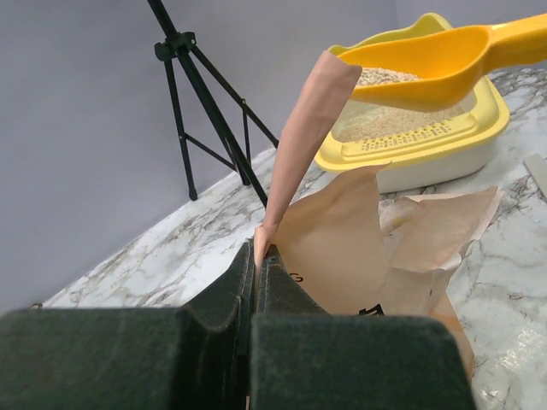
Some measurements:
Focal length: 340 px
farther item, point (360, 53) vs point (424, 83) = point (360, 53)
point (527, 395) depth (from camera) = 287 mm
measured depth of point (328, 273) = 160 mm
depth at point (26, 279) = 638 mm
